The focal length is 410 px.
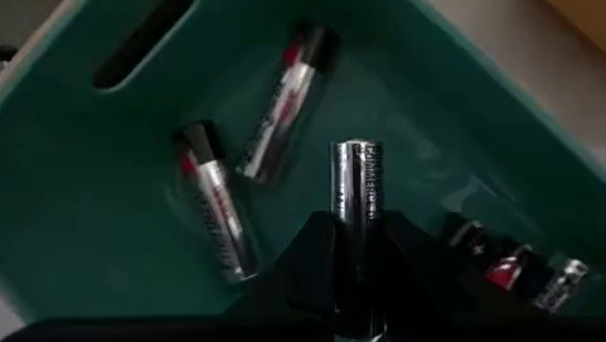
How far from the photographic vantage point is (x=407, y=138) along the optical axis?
0.400ft

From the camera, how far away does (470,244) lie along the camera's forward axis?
11.8 cm

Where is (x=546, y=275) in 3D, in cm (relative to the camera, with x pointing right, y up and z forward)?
(7.1, -3.0, 11.6)

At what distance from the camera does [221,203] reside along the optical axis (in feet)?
0.384

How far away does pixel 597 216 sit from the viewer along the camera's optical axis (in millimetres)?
95

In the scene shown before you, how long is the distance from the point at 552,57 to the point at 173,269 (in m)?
0.124

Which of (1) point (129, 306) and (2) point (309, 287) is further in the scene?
(1) point (129, 306)

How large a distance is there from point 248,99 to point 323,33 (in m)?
0.030

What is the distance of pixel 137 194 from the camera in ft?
0.372

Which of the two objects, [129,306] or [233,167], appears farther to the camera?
[233,167]

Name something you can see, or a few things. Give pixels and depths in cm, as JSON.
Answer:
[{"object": "silvery battery", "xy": [354, 187], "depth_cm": 9.1}, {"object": "green tray", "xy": [63, 196], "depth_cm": 9.3}]

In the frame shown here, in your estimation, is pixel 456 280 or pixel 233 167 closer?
pixel 456 280

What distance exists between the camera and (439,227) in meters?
0.122

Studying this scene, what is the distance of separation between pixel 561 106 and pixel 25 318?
0.461ft

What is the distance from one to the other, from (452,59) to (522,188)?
4.8 cm

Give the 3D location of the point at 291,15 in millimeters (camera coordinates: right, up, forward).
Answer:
(-3, 44, 114)

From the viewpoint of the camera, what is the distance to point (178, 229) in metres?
0.120

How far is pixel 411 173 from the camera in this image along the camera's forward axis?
0.402 ft
